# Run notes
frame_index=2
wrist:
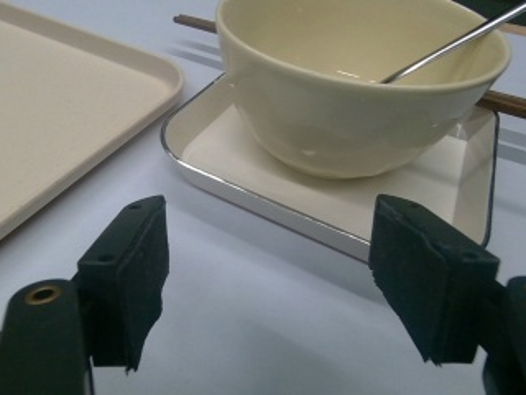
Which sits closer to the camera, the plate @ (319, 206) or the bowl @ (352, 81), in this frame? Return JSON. {"result": "bowl"}
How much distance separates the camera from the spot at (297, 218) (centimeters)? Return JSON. {"result_cm": 15.0}
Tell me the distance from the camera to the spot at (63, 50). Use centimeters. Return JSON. {"result_cm": 24.6}
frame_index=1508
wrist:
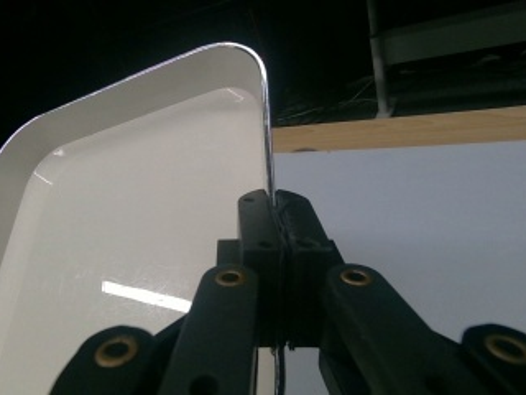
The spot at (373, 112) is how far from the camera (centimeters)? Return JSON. {"result_cm": 172.6}
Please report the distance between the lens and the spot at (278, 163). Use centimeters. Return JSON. {"result_cm": 40.9}
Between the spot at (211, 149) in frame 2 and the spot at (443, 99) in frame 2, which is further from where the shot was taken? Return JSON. {"result": "spot at (211, 149) in frame 2"}
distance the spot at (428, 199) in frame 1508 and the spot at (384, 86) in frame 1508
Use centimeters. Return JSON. {"result_cm": 145.0}
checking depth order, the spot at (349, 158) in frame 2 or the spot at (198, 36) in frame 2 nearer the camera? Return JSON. {"result": "spot at (349, 158) in frame 2"}
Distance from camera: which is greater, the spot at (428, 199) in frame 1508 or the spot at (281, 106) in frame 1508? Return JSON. {"result": "spot at (281, 106) in frame 1508"}
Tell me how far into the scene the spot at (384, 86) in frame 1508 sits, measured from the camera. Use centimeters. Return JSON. {"result_cm": 160.5}
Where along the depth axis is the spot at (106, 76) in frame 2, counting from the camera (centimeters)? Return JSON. {"result_cm": 22.8}
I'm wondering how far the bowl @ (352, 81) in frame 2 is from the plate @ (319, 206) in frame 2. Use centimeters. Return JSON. {"result_cm": 6.8}
